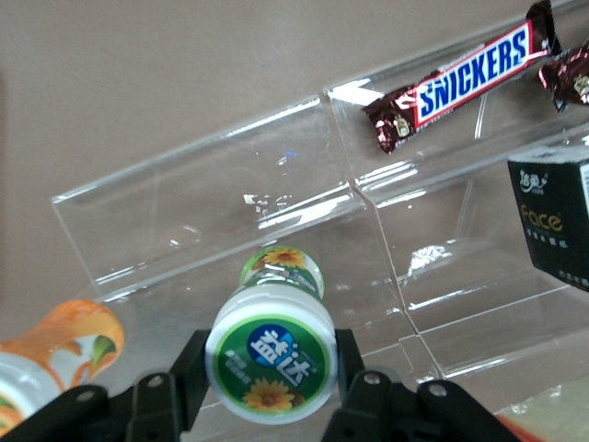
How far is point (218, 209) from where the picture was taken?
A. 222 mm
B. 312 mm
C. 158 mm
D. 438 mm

B. 312 mm

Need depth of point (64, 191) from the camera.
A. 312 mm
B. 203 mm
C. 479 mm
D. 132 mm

A. 312 mm

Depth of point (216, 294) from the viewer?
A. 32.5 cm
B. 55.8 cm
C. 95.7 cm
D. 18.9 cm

A. 32.5 cm

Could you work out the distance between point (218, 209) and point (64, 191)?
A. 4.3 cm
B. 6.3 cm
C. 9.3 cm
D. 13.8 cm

D. 13.8 cm

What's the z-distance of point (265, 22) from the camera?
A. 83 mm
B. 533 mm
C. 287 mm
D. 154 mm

C. 287 mm

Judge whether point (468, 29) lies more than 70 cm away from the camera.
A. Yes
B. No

B. No

